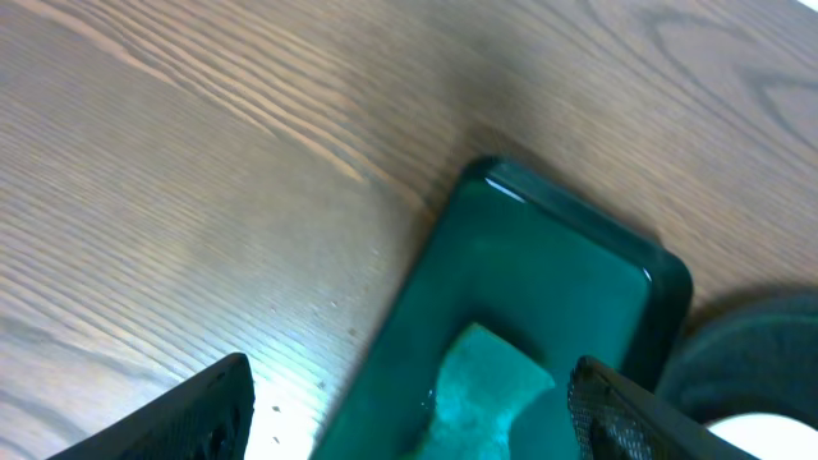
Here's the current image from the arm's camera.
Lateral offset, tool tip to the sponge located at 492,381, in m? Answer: 0.054 m to the right
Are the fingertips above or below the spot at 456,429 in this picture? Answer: above
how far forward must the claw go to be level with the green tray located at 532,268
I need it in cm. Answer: 19.9 cm
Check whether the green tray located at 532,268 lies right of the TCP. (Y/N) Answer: Y
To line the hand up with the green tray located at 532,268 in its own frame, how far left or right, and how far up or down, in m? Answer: 0.091 m to the right / 0.092 m down
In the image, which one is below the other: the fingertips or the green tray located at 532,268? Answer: the fingertips
